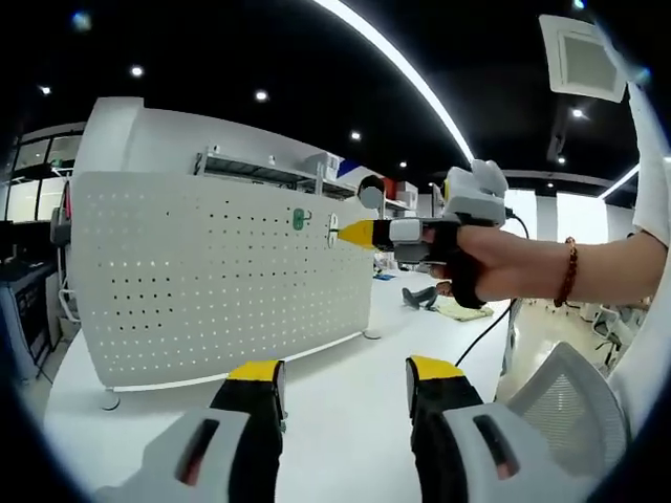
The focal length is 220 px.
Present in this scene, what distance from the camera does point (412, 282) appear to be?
5.198 feet

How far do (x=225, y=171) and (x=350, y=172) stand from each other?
2.702m

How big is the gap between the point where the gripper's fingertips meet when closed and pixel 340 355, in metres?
0.432

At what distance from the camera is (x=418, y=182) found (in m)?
5.564

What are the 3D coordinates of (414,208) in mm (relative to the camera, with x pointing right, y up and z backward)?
(1784, 1181, -5104)

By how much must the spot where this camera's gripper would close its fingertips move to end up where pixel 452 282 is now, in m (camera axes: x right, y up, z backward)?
(0.123, 0.023, -0.094)

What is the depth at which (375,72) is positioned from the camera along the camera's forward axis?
6.378ft

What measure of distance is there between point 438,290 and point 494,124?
377.8cm

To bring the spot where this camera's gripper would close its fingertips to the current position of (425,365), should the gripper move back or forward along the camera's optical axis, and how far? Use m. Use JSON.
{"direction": "back", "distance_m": 0.034}

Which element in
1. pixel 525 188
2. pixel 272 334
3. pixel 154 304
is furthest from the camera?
pixel 525 188

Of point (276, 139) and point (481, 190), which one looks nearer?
point (481, 190)

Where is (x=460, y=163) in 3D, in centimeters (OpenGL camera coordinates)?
(276.9, 214.6, -428.2)

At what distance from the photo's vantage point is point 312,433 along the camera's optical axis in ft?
0.821

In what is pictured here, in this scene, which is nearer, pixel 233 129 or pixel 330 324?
pixel 330 324

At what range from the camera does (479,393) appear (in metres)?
0.318

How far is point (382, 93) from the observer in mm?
2363

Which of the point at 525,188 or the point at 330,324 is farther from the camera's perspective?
the point at 525,188

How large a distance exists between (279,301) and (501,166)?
5.330 metres

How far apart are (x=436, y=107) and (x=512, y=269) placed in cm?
261.0

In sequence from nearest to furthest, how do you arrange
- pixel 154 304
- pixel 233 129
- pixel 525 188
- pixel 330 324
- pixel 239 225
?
pixel 154 304 → pixel 239 225 → pixel 330 324 → pixel 233 129 → pixel 525 188

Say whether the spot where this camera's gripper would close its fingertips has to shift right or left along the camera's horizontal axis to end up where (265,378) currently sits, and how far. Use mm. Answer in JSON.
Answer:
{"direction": "left", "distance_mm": 31}

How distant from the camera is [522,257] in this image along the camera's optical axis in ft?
0.490

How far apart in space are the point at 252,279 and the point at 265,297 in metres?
0.048

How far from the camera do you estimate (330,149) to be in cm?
373.2

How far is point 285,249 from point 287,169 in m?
2.397

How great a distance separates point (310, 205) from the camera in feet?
1.541

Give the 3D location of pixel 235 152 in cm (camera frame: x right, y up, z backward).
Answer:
(-140.9, 138.7, -247.9)
